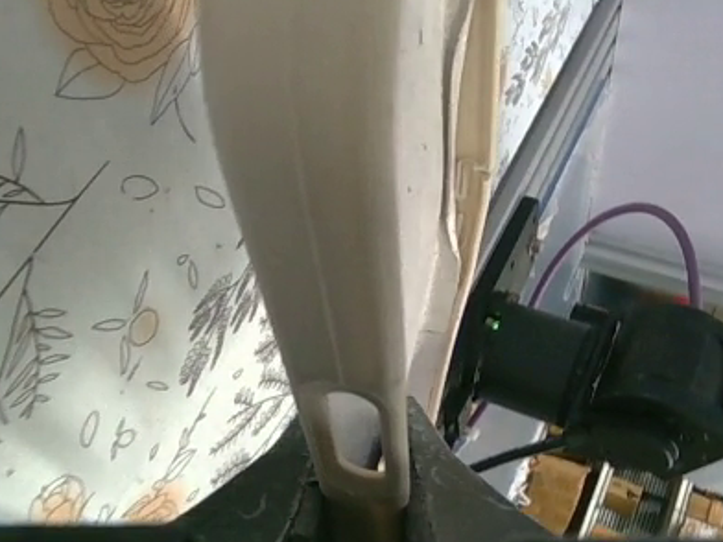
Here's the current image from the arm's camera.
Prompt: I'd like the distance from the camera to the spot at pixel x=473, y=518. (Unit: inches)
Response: Somewhere near 3.2 inches.

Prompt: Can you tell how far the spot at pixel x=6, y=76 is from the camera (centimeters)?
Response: Depth: 11.9 centimeters.

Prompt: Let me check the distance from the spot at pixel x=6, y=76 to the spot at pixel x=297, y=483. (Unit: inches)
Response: approx 3.2 inches

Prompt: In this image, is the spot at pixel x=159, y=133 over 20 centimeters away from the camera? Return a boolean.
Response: false

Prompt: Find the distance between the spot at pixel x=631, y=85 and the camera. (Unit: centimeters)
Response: It's about 62.2 centimeters away.

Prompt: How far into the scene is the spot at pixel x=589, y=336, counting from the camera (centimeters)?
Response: The camera is 39.9 centimeters from the spot at pixel x=589, y=336.

